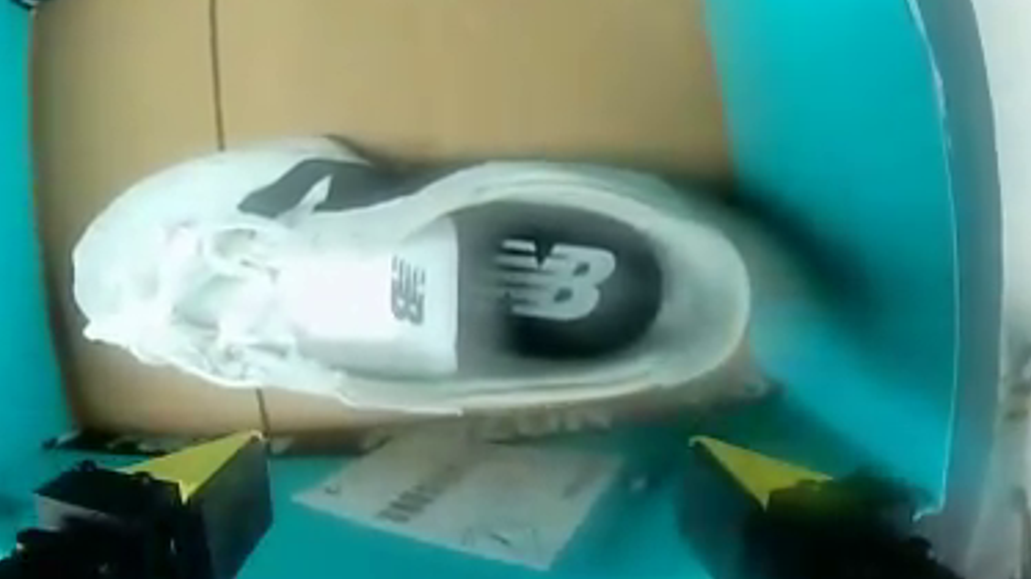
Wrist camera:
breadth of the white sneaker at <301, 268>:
78mm
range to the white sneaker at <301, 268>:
188mm
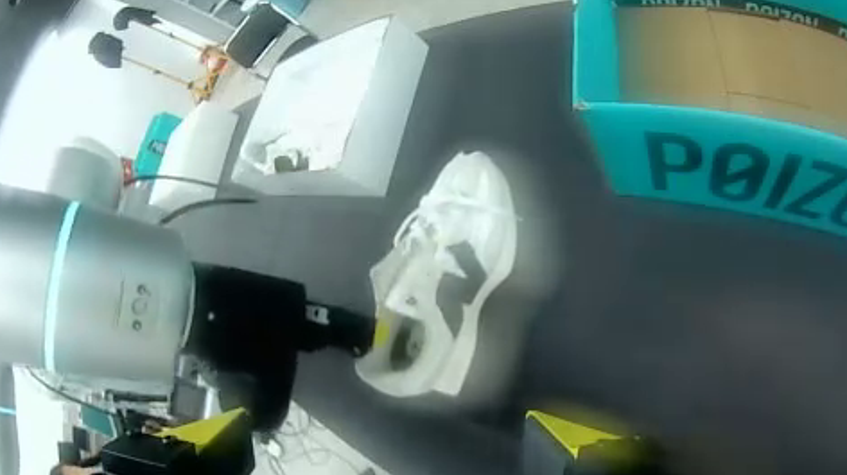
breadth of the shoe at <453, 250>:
117mm
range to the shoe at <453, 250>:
385mm
